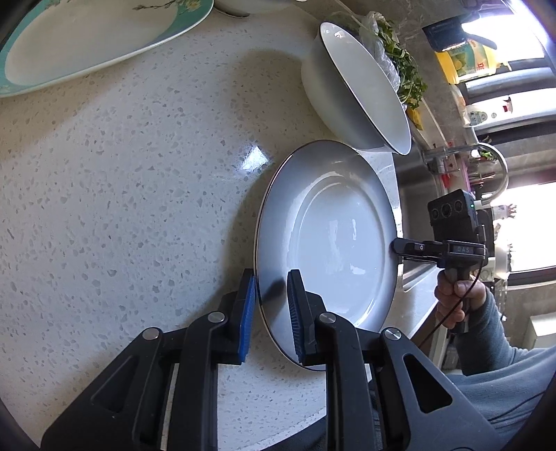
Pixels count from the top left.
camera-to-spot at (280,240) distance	0.127 metres
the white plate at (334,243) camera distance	0.158 metres
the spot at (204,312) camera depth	0.098 metres
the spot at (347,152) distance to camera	0.168 metres
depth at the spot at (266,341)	0.125 metres
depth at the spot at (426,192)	0.701 metres
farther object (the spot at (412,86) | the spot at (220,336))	the spot at (412,86)
